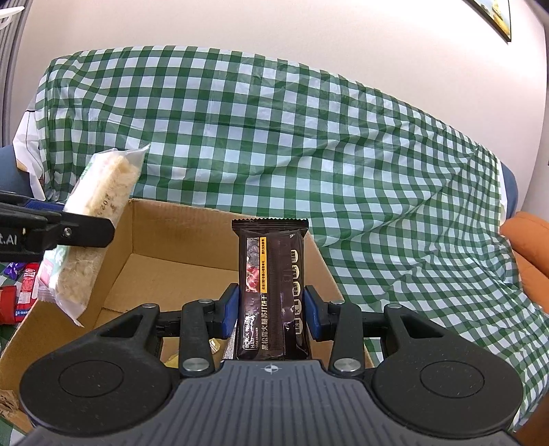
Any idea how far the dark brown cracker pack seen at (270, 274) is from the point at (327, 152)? 55.4 cm.
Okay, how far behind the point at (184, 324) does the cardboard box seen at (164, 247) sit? 31.4 cm.
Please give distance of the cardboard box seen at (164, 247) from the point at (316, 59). 68.4 cm.
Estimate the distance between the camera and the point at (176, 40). 57.3 cm.
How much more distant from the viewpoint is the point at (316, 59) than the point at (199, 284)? 28.4 cm.
